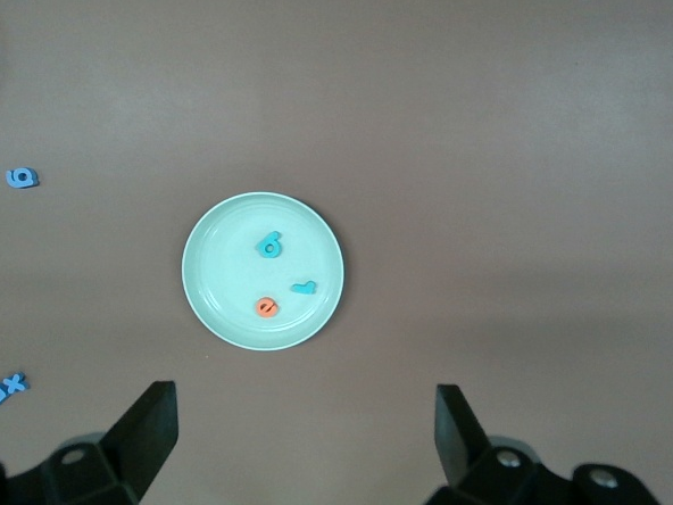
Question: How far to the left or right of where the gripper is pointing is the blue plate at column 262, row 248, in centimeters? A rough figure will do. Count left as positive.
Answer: 8

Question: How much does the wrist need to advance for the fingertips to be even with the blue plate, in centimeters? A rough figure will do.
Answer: 39

